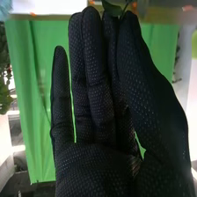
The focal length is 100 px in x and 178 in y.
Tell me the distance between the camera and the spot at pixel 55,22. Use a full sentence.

The distance between the lens and the spot at pixel 55,22 is 1.14 metres.

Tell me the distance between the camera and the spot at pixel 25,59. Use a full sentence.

The distance between the lens and the spot at pixel 25,59 is 1.15 metres.

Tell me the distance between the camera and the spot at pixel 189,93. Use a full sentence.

The distance between the lens and the spot at pixel 189,93 is 2.57 metres.

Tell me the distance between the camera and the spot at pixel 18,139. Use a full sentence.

The distance between the lens and the spot at pixel 18,139 is 3.41 metres.

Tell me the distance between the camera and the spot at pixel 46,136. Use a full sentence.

The distance between the lens and the spot at pixel 46,136 is 1.27 metres.

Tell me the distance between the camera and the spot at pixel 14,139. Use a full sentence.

The distance between the lens and the spot at pixel 14,139 is 3.37 metres.

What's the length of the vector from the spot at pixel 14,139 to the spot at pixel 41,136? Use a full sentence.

In the real scene, the spot at pixel 14,139 and the spot at pixel 41,136 are separated by 3.07 metres, point to point.

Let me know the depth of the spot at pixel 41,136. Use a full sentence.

The depth of the spot at pixel 41,136 is 1.26 metres.

